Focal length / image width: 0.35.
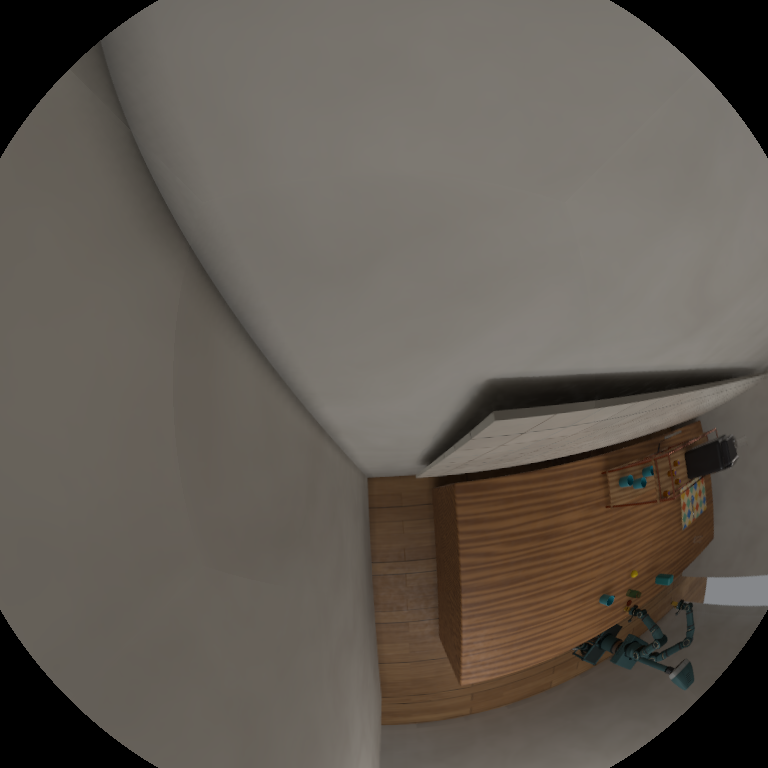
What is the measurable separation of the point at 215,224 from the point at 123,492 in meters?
0.207

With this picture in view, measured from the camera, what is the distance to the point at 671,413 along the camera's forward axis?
2.421ft

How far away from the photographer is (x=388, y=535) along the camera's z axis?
2141 mm

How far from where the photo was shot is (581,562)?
1.230m

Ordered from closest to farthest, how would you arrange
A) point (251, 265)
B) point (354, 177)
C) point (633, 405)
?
point (354, 177), point (251, 265), point (633, 405)

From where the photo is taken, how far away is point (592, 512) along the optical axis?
54.14 inches

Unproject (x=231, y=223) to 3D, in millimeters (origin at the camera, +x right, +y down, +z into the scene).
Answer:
(-122, -129, 164)

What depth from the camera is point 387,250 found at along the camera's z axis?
0.211 metres

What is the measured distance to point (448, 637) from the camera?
4.479 feet

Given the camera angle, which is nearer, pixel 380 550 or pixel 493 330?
pixel 493 330

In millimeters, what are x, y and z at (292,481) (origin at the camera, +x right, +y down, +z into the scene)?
(-160, 171, 431)

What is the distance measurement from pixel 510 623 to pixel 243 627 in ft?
6.099

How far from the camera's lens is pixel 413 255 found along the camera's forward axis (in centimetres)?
21.7

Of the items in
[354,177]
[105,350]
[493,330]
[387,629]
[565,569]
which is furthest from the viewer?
[387,629]

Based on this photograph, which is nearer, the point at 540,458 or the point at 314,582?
the point at 314,582

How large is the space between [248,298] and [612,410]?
2.352ft

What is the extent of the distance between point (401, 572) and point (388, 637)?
0.729 meters

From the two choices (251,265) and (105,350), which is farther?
(251,265)

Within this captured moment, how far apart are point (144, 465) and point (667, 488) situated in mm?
2175

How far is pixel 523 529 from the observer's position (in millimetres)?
1381

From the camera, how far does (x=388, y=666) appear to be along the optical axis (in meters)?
1.540

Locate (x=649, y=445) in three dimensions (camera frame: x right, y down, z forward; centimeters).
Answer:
(240.5, 55.7, 153.5)

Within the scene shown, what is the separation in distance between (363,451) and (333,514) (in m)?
0.359
